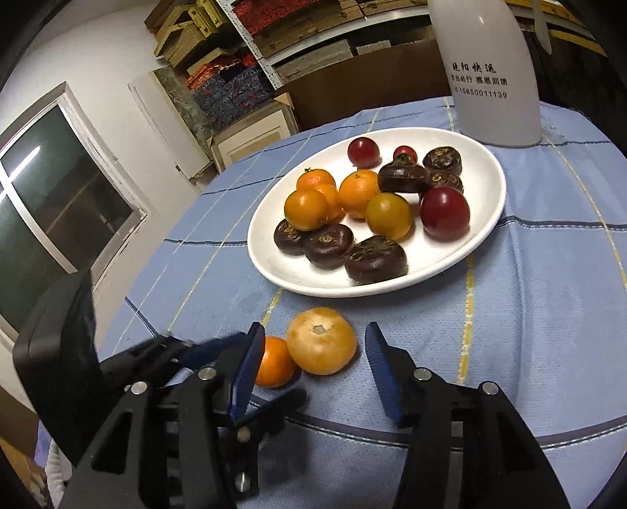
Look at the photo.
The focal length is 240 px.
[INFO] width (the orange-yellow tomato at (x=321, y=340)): 0.042 m
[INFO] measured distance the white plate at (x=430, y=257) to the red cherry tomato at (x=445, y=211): 0.035 m
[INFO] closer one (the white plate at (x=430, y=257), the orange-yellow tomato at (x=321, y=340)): the orange-yellow tomato
